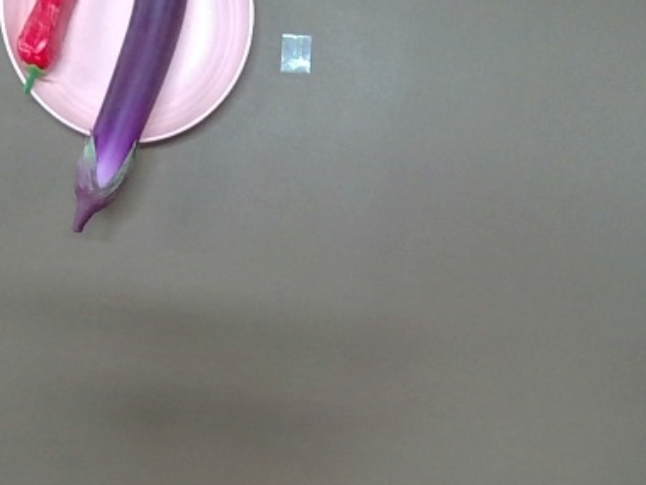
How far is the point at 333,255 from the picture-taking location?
1.902ft

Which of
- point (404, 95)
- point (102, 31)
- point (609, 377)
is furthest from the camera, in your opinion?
point (609, 377)

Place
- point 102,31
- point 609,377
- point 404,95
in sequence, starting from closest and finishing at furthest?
point 102,31, point 404,95, point 609,377

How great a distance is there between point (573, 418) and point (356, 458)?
204mm

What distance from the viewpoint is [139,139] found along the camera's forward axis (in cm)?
53.1

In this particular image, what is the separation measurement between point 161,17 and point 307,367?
12.34 inches

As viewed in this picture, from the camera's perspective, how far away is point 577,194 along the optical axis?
1.970 ft

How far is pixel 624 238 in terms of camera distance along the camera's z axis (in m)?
0.610

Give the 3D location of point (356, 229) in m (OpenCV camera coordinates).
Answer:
(0.028, -0.010, 0.580)

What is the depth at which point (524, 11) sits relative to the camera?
579 millimetres

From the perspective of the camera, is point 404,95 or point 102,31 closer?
point 102,31

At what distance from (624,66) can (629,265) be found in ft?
0.555

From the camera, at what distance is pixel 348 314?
1.925 ft

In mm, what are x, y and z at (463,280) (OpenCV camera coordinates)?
(122, 35, 597)

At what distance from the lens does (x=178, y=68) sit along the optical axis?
542 millimetres

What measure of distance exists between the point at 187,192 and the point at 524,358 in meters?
0.337

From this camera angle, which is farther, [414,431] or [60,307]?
[414,431]

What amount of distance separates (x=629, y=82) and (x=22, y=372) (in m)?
0.582

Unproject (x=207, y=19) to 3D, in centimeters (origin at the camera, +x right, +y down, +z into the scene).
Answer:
(-9.5, -18.0, 54.2)

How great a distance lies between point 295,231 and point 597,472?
0.367 meters

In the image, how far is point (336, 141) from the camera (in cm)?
57.0

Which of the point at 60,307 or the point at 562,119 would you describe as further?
the point at 562,119

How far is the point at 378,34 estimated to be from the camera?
1.857ft
